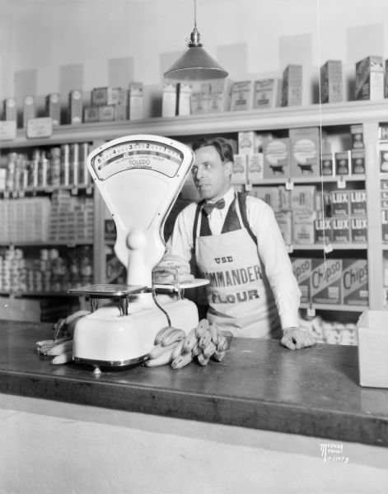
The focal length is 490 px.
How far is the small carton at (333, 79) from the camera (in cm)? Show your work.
Edges: (331, 60), (331, 103)
Real span: about 28.4 cm
Span in pixels = 103 - 60 = 43 px
Distance from the camera = focal length * real span / span in pixels = 490 * 28.4 / 43 = 323.6 cm
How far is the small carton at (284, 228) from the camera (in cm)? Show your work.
Edges: (283, 211), (287, 246)
Real span: about 23.6 cm
Span in pixels = sqrt((287 - 283)^2 + (246 - 211)^2) = 35 px
Distance from the camera = focal length * real span / span in pixels = 490 * 23.6 / 35 = 330.4 cm
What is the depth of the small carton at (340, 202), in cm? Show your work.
Edges: (339, 191), (339, 217)
Real span: about 16.9 cm
Span in pixels = 217 - 191 = 26 px
Distance from the camera = focal length * real span / span in pixels = 490 * 16.9 / 26 = 318.5 cm
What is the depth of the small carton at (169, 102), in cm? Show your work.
Edges: (169, 83), (168, 117)
Real span: about 24.8 cm
Span in pixels = sqrt((169 - 168)^2 + (117 - 83)^2) = 34 px
Distance from the camera = focal length * real span / span in pixels = 490 * 24.8 / 34 = 357.4 cm
